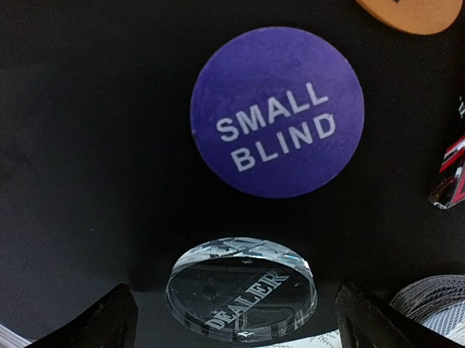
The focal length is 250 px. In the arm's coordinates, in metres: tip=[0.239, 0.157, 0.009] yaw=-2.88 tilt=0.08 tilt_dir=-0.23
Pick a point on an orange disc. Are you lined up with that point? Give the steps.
Orange disc: pixel (414, 13)
Spot straight below the gripper: (237, 299)
Error right in the image: about 0.053 m
Error up in the image: about 0.107 m
Image right, in the arm's axes = (cos(yaw), sin(yaw)) = (cos(-2.88), sin(-2.88)) = (-0.966, -0.259)
Image up, in the arm's axes = (-sin(yaw), cos(yaw)) = (0.259, -0.966)
Move = error right * image right + error up * image up = 0.053 * (-0.966, -0.259) + 0.107 * (0.259, -0.966) = (-0.023, -0.117) m
Goal = tip + move = (0.239, 0.157) + (-0.023, -0.117) = (0.216, 0.040) m
Length of the move = sqrt((-0.023)^2 + (-0.117)^2) = 0.119 m
Lined up (within 0.02 m)? 0.119 >= 0.02, so no
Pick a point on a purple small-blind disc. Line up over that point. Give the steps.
Purple small-blind disc: pixel (277, 122)
Spot straight below the gripper: (237, 299)
Error right in the image: about 0.012 m
Error up in the image: about 0.072 m
Image right, in the arm's axes = (cos(yaw), sin(yaw)) = (cos(-2.88), sin(-2.88)) = (-0.966, -0.259)
Image up, in the arm's axes = (-sin(yaw), cos(yaw)) = (0.259, -0.966)
Move = error right * image right + error up * image up = 0.012 * (-0.966, -0.259) + 0.072 * (0.259, -0.966) = (0.007, -0.073) m
Goal = tip + move = (0.239, 0.157) + (0.007, -0.073) = (0.246, 0.084) m
Length of the move = sqrt(0.007^2 + (-0.073)^2) = 0.073 m
Lined up to begin with (within 0.02 m)? 0.073 >= 0.02, so no
